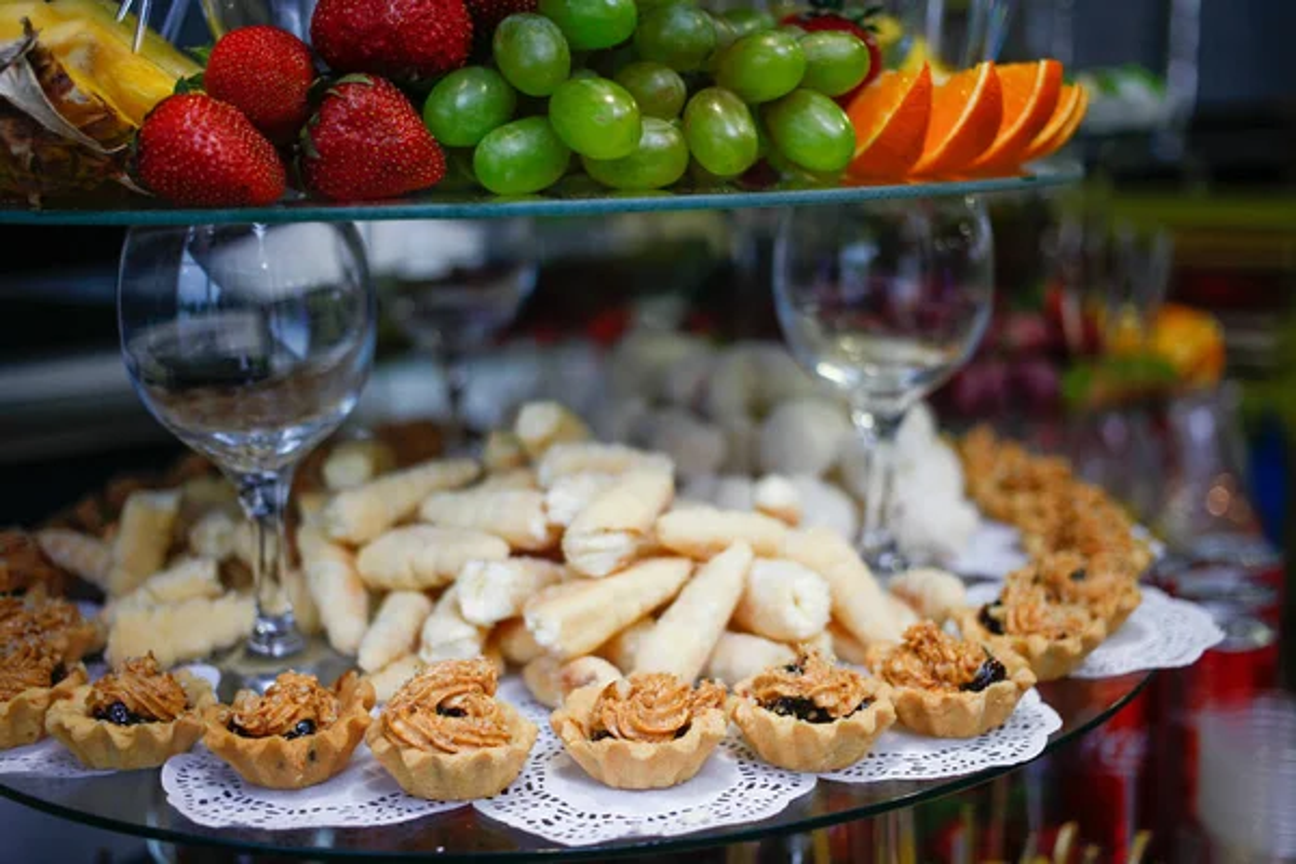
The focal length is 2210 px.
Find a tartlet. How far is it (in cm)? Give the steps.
Position in the image: (642, 729)
Endpoints: (558, 735), (726, 722)
Apparent size = sqrt((726 - 558)^2 + (735 - 722)^2) = 169 px
Actual size: about 5.2 cm
Depth = focal length * actual size / apparent size = 2210 * 5.2 / 169 = 68.0 cm
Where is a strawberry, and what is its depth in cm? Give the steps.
Position in the image: (206, 156)
Endpoints: (141, 130), (284, 184)
Apparent size = sqrt((284 - 141)^2 + (184 - 130)^2) = 153 px
Actual size: about 4.4 cm
Depth = focal length * actual size / apparent size = 2210 * 4.4 / 153 = 63.6 cm
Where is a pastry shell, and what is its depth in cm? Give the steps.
Position in the image: (636, 752)
Endpoints: (554, 731), (707, 757)
Apparent size = sqrt((707 - 554)^2 + (757 - 731)^2) = 155 px
Actual size: about 4.8 cm
Depth = focal length * actual size / apparent size = 2210 * 4.8 / 155 = 68.4 cm
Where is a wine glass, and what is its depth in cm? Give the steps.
Position in the image: (251, 374)
Endpoints: (234, 227), (273, 677)
Apparent size = sqrt((273 - 234)^2 + (677 - 227)^2) = 452 px
Actual size: about 15.3 cm
Depth = focal length * actual size / apparent size = 2210 * 15.3 / 452 = 74.8 cm
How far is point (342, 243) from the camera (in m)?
0.77
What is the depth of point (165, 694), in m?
0.71
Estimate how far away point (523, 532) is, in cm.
78.6
